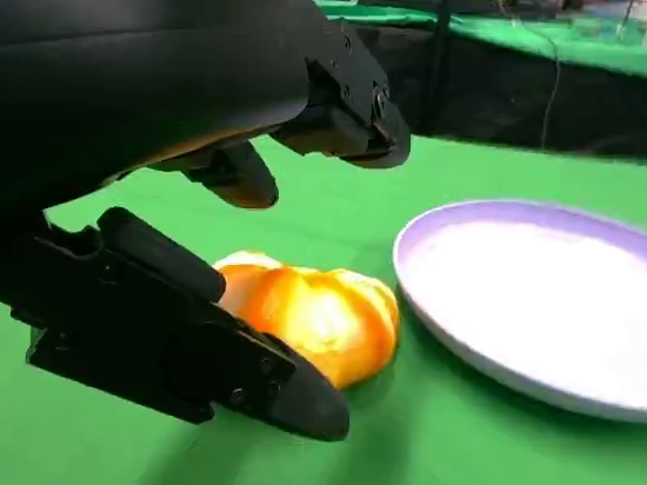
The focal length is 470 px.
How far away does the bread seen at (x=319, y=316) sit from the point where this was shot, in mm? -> 188
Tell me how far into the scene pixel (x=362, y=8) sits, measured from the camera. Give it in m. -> 1.094
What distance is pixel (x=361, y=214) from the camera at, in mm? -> 383
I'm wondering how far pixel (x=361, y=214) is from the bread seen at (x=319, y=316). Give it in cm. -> 20.5
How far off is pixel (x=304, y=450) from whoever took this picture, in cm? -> 18.5
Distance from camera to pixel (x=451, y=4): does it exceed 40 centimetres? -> Yes
